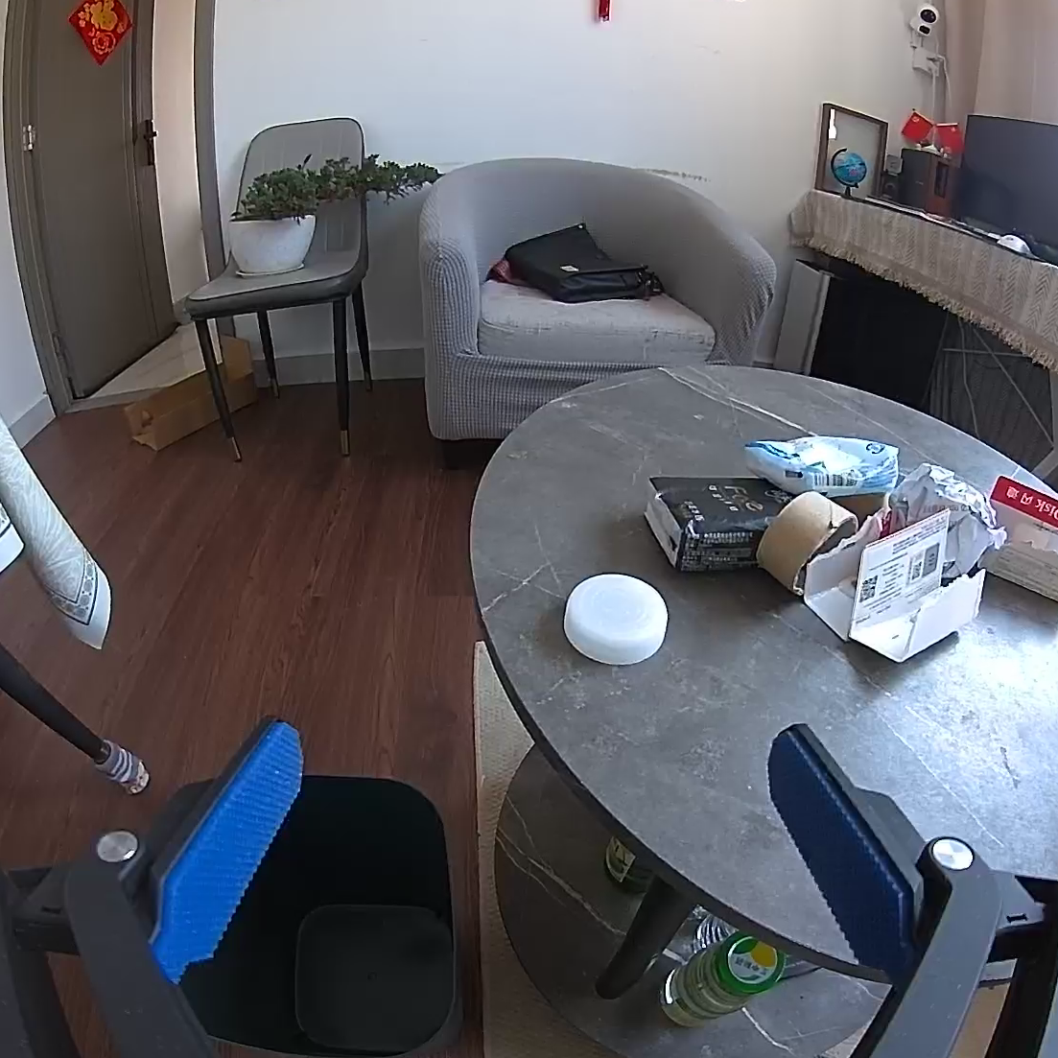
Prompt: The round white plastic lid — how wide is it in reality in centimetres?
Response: The round white plastic lid: about 3.9 centimeters.

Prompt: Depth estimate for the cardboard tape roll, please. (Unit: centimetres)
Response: I'd estimate 22.3 centimeters.

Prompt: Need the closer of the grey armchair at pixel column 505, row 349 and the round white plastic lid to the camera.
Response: The round white plastic lid, it seems.

